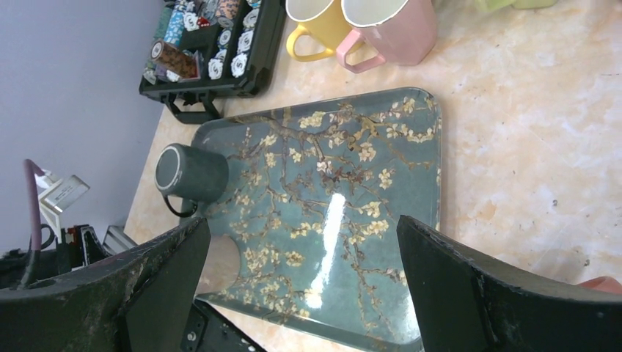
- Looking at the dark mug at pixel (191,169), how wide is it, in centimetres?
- 10.9 cm
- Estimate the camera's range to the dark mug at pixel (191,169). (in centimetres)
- 48.7 cm
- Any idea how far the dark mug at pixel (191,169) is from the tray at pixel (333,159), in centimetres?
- 22.2 cm
